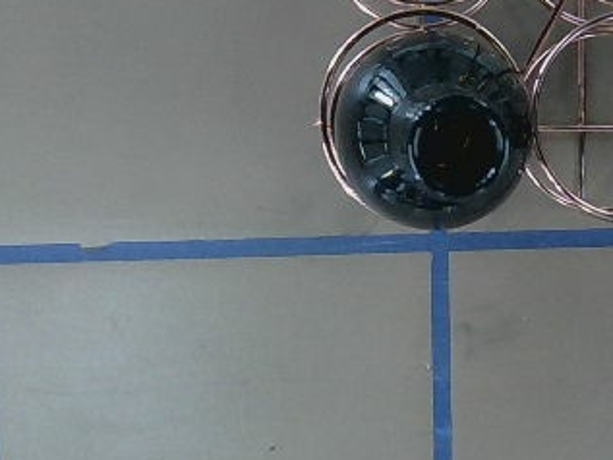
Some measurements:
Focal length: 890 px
1. Tell me the distance between the camera and pixel 262,414. In meters, please. Use a full sentence.
In camera coordinates, pixel 262,414 has a depth of 0.491 meters.
2. Length of the straight line joining pixel 565,451 and pixel 163,294 (meters)? Use a full sentence.
The direct distance between pixel 565,451 and pixel 163,294 works out to 0.233 meters.
3. Pixel 89,389 — depth (meters)? Use a full sentence.
Along the camera's viewing axis, pixel 89,389 is 0.500 meters out.
4. Between pixel 318,370 and pixel 262,414, what's the distance (meters)? Use a full sentence.
Pixel 262,414 lies at a distance from pixel 318,370 of about 0.039 meters.
